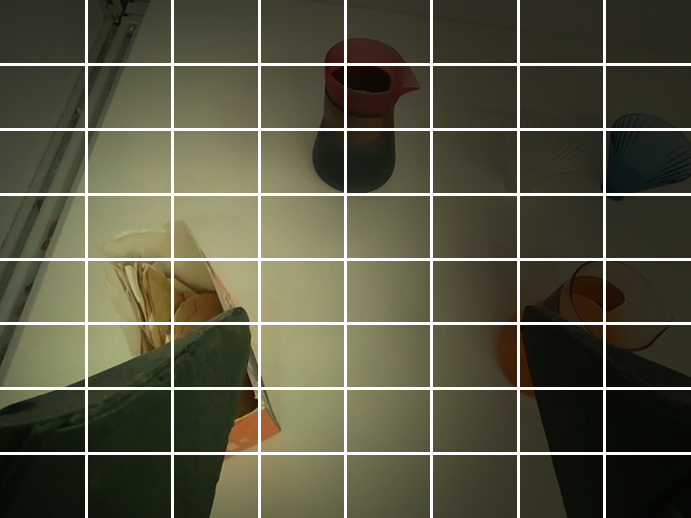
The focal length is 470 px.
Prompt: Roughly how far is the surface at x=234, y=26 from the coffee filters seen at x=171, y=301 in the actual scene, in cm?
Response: ~42.2 cm.

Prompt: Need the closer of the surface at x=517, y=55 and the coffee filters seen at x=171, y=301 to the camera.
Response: The coffee filters seen at x=171, y=301.

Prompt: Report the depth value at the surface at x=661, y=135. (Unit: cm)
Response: ~47.5 cm.

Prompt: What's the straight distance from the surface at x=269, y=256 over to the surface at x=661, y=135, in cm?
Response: ~44.0 cm.

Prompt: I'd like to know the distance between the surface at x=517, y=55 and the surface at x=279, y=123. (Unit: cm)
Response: ~35.3 cm.

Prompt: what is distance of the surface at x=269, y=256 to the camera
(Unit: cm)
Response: ~45.4 cm.

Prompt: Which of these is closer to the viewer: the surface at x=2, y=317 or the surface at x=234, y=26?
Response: The surface at x=2, y=317.

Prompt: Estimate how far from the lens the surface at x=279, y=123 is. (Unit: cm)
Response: ~53.5 cm.

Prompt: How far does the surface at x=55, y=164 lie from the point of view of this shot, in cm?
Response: ~52.4 cm.

